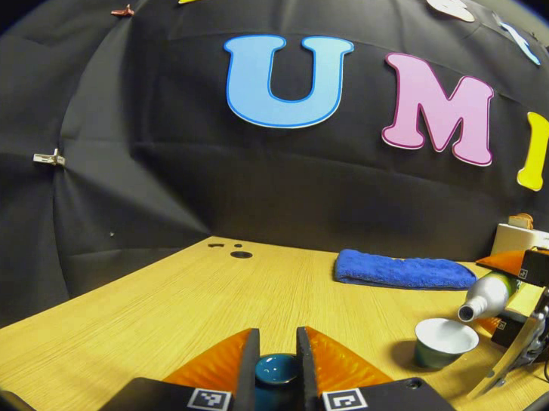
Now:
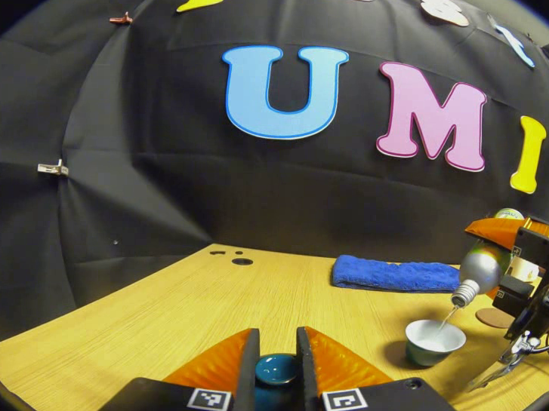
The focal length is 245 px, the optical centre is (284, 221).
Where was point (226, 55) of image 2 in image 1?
[228, 44]
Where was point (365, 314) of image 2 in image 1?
[369, 311]
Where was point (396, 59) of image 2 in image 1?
[402, 50]
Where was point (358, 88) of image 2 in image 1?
[363, 78]
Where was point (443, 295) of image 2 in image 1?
[450, 292]
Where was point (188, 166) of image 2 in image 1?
[187, 156]
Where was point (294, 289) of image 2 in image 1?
[294, 284]
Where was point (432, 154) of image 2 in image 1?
[439, 147]
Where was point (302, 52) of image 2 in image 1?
[306, 41]
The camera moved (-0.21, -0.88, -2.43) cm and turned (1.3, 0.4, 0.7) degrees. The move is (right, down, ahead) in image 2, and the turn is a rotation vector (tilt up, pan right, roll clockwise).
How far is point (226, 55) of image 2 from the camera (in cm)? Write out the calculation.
Match in image 1: (228, 44)
Lens distortion: too large to triangulate
Estimated depth ~ 53.0 cm
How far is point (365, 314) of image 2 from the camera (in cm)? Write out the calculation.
Match in image 1: (369, 311)
Lens distortion: too large to triangulate
Estimated depth ~ 39.0 cm
